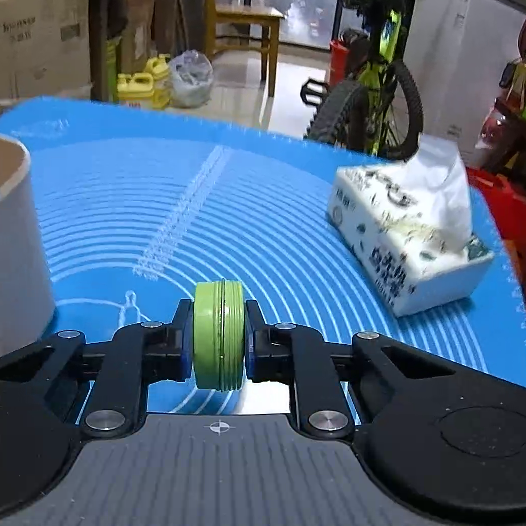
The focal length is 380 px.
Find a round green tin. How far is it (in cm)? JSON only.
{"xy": [219, 334], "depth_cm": 11.7}
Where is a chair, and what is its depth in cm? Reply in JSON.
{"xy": [247, 20], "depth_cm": 164.6}
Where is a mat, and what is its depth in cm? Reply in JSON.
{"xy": [222, 212], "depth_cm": 34.3}
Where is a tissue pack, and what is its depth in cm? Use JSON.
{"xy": [404, 242], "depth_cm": 24.5}
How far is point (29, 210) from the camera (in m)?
0.178
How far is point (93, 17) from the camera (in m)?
1.025
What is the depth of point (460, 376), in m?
0.062
